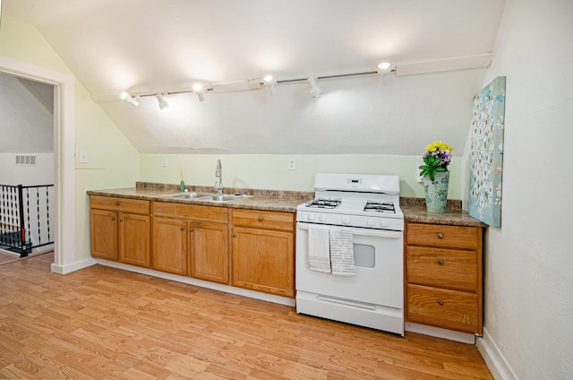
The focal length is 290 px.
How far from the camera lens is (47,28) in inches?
106

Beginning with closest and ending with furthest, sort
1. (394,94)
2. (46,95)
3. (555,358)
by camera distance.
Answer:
(555,358), (394,94), (46,95)

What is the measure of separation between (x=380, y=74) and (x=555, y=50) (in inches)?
39.9

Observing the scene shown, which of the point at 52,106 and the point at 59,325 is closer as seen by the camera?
the point at 59,325

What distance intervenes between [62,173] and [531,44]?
387cm

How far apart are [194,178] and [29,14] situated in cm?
202

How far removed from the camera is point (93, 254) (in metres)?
3.31

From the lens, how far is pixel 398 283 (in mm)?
2016

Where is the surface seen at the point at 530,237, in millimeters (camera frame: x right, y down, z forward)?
(1116, 215, 1340)

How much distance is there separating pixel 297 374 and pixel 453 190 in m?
1.85

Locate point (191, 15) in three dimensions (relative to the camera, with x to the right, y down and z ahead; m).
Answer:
(-0.70, -1.27, 2.14)

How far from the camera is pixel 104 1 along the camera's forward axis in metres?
2.20

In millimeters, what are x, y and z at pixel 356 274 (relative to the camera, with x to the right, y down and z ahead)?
(505, 608, 2105)

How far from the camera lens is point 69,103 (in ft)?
9.92

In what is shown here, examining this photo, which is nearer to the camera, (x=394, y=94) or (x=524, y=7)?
(x=524, y=7)

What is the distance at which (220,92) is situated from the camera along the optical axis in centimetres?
266

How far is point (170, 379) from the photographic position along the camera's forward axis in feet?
5.27

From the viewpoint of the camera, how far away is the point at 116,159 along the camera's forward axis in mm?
3553

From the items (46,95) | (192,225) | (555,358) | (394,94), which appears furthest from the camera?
(46,95)

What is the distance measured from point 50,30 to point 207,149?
68.5 inches

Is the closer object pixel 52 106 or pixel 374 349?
pixel 374 349

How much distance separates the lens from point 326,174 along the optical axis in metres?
2.75

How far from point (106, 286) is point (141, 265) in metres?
0.34
